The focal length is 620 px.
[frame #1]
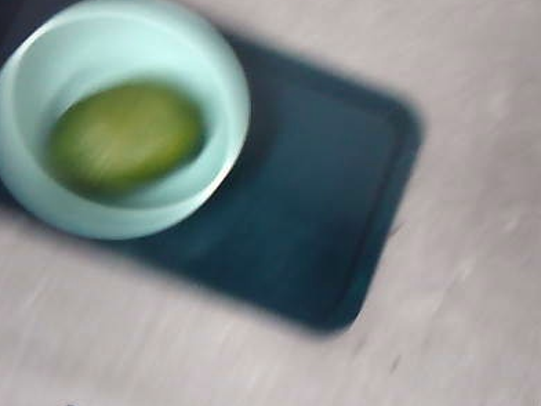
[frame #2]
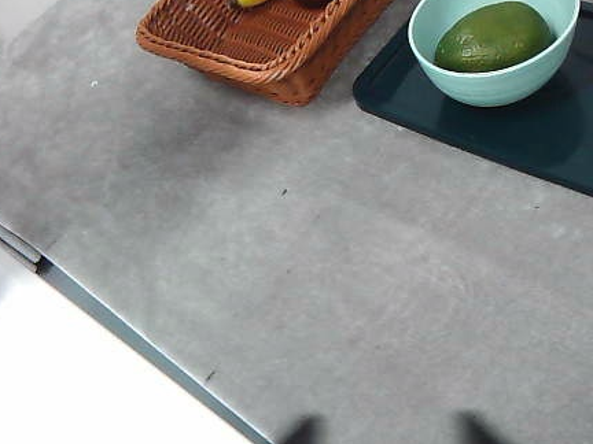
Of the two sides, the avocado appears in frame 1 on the left.
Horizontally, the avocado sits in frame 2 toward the right.
